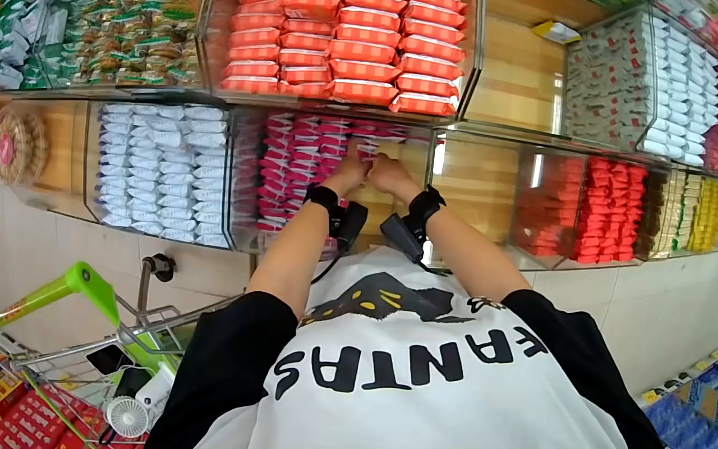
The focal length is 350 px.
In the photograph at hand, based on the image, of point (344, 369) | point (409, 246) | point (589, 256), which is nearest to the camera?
point (344, 369)

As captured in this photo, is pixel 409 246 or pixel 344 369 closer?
pixel 344 369

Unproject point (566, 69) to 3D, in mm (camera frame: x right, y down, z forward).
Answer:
(412, -293, 539)

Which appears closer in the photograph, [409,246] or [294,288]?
[294,288]

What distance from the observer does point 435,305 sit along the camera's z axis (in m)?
0.336

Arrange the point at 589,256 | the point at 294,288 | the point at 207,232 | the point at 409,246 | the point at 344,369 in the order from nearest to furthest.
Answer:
the point at 344,369 → the point at 294,288 → the point at 409,246 → the point at 207,232 → the point at 589,256

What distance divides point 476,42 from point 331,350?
32.6 centimetres

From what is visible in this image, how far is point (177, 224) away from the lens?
532mm

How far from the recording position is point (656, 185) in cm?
67.4

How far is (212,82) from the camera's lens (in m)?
0.343

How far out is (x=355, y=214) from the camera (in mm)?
490

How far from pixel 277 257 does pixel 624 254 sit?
0.750 m

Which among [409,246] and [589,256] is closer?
[409,246]

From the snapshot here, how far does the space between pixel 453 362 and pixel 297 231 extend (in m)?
0.243

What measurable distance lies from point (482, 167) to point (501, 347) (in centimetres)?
65.2

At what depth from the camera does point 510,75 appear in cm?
54.9

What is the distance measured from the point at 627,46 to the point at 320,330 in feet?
1.914

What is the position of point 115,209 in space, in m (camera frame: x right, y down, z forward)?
(-0.449, -0.008, 0.521)

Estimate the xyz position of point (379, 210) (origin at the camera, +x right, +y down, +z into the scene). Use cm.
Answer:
(4.5, -3.1, 75.9)

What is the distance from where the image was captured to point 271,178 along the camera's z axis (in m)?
0.653

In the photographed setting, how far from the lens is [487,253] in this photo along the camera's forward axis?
1.232 feet

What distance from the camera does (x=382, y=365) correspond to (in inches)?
8.67

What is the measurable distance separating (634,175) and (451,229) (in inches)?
21.28
